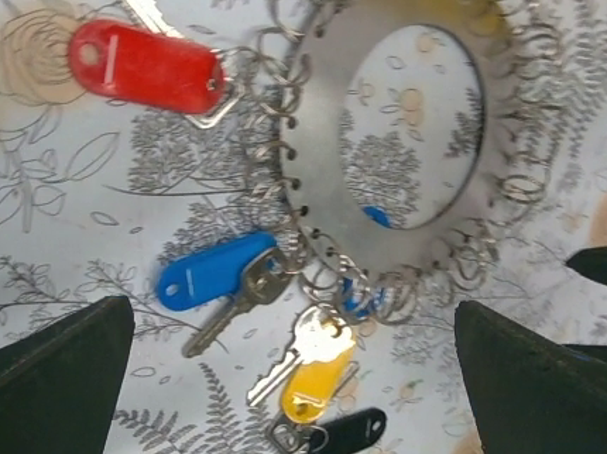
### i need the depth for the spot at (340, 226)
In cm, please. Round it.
23 centimeters.

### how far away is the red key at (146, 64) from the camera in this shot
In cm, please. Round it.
About 17 centimeters from the camera.

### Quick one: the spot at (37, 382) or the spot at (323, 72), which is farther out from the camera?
The spot at (323, 72) sits farther back.

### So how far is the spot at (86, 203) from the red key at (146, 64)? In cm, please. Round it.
About 5 centimeters, straight-line.

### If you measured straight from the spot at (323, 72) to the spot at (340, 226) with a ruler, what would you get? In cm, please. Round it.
~6 centimeters

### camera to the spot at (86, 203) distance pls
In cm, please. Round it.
Close to 17 centimeters.

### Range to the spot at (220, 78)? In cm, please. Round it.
That's 19 centimeters.

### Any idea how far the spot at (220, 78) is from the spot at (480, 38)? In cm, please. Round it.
approx 13 centimeters

